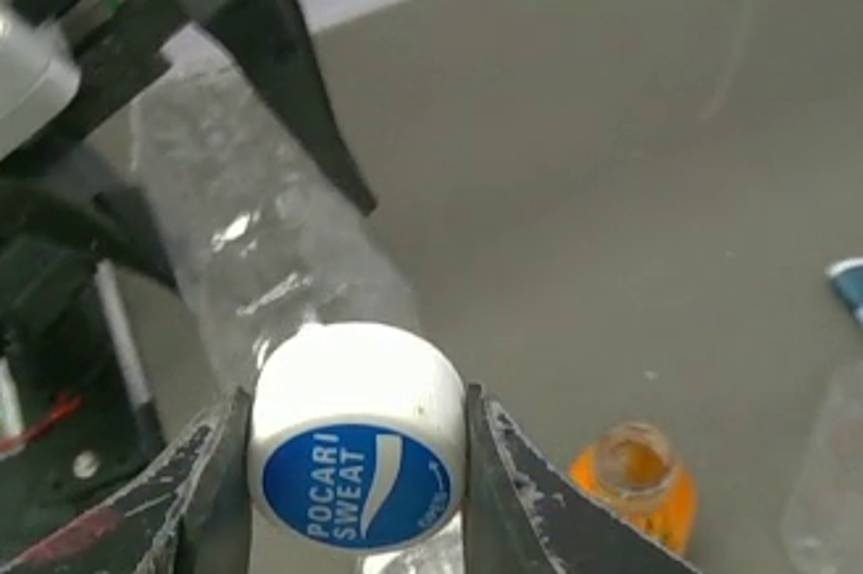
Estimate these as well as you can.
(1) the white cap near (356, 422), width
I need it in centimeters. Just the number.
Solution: 2.7
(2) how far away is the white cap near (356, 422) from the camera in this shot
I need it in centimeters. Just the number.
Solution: 12.5
